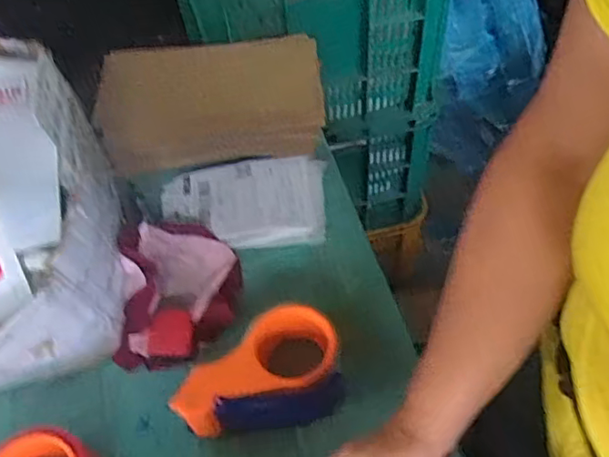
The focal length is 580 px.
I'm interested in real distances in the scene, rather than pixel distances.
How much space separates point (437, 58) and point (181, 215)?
0.74 meters

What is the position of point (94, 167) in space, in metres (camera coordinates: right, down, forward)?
(-0.217, -0.063, 0.601)

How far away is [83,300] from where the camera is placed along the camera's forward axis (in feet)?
1.73

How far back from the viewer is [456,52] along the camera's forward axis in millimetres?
1216

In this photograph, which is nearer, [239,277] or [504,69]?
[239,277]

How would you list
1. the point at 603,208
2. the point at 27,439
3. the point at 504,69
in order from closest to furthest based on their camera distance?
the point at 603,208, the point at 27,439, the point at 504,69

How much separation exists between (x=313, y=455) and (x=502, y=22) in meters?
1.15

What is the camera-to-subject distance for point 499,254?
387mm

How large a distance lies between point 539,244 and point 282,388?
0.25m

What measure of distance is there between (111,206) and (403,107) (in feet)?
1.59

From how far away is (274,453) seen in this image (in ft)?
1.74

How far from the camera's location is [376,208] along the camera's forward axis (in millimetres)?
1097

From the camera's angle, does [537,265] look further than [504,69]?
No

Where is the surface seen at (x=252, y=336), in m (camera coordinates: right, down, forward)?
(-0.047, 0.098, 0.531)

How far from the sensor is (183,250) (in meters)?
0.64

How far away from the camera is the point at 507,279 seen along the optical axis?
38.8 centimetres

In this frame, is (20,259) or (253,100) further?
(253,100)

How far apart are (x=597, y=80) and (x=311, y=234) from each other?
0.38 meters

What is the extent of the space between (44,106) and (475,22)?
1060 millimetres

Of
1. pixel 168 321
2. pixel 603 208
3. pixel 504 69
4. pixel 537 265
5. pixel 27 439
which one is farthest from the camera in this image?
pixel 504 69

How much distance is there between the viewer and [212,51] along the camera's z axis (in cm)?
70.2

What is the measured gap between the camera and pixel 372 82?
85.1 centimetres

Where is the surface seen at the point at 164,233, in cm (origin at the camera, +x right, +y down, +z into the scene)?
(-15.7, 0.6, 65.3)
